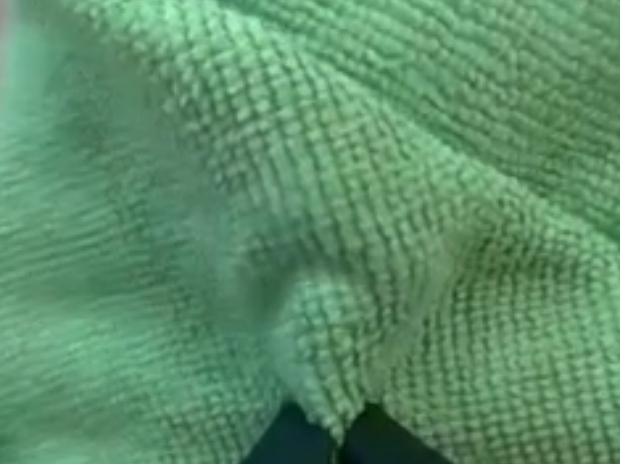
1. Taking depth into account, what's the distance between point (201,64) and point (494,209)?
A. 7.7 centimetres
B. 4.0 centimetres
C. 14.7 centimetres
B
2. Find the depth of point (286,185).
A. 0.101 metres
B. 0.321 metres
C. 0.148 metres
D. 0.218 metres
A
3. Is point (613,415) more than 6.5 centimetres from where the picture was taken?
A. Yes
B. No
A
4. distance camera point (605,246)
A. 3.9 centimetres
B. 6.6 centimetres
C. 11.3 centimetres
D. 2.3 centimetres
C
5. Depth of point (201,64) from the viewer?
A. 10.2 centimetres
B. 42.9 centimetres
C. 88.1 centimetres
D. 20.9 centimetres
A
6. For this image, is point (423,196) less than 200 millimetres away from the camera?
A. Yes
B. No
A
